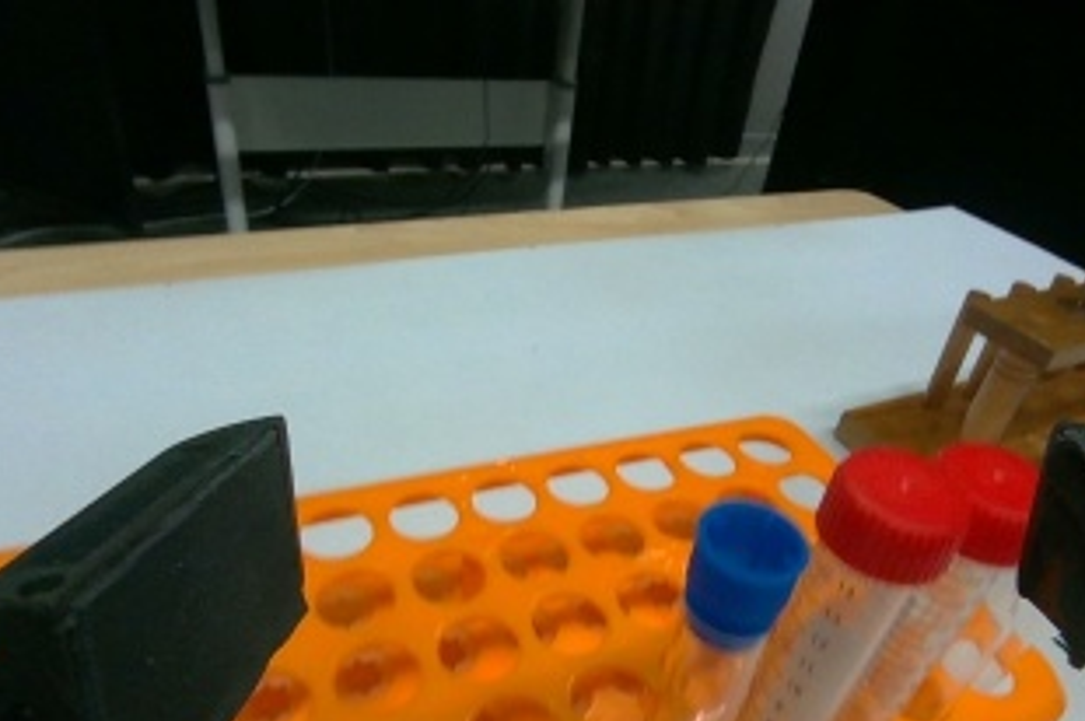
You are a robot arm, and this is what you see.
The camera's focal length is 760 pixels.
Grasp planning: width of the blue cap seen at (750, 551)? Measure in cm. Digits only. 1.4
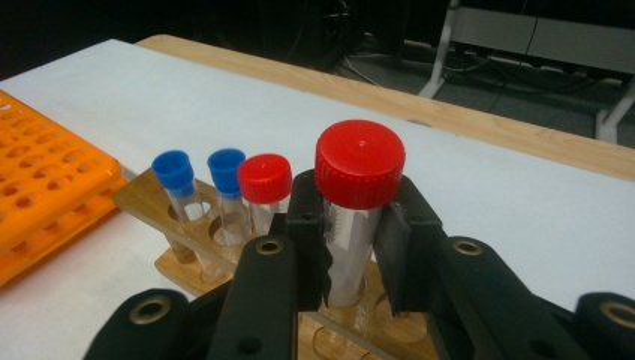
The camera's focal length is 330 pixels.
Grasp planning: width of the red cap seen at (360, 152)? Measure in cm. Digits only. 2.0
